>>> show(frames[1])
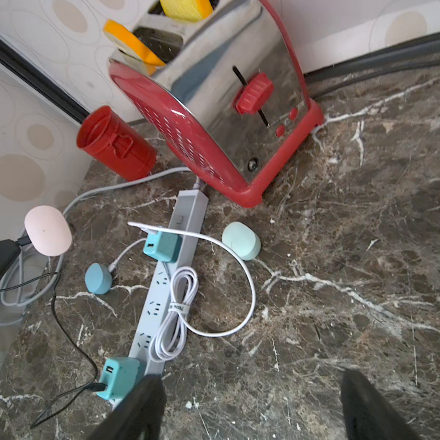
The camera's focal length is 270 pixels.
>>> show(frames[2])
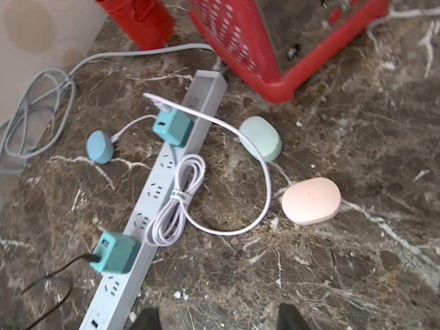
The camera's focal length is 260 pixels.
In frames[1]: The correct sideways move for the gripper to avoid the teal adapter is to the right.
